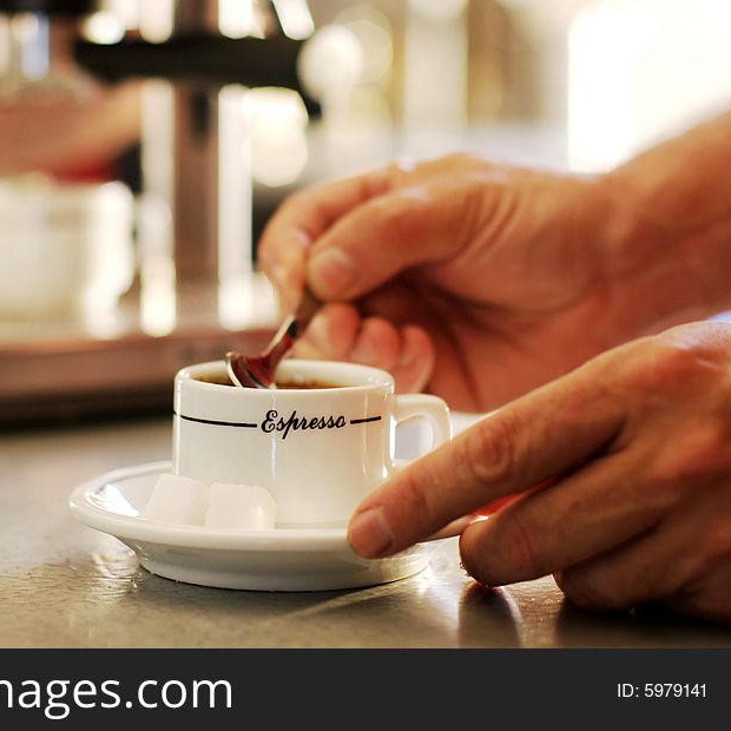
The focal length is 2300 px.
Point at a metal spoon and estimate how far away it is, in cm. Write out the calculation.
Location: (274, 351)
Edge pixels: (237, 386), (318, 301)
Size in pixels = √((318 − 237)² + (386 − 301)²) = 117 px
True size ≈ 4.0 cm
Distance from the camera = focal length × true size / size in pixels = 2300 × 4.0 / 117 = 78.6 cm
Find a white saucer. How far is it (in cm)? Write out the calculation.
Location: (243, 547)
Edge pixels: (77, 519), (455, 533)
Size in pixels = √((455 − 77)² + (533 − 519)²) = 378 px
True size ≈ 11.5 cm
Distance from the camera = focal length × true size / size in pixels = 2300 × 11.5 / 378 = 70.0 cm
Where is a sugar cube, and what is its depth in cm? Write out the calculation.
Location: (241, 507)
Edge pixels: (209, 505), (277, 511)
Size in pixels = √((277 − 209)² + (511 − 505)²) = 68 px
True size ≈ 2.1 cm
Distance from the camera = focal length × true size / size in pixels = 2300 × 2.1 / 68 = 71.0 cm
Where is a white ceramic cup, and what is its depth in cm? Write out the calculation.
Location: (298, 435)
Edge pixels: (173, 433), (449, 435)
Size in pixels = √((449 − 173)² + (435 − 433)²) = 276 px
True size ≈ 8.6 cm
Distance from the camera = focal length × true size / size in pixels = 2300 × 8.6 / 276 = 71.7 cm
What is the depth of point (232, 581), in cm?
70.2
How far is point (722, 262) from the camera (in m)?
0.95
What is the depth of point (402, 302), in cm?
94.9
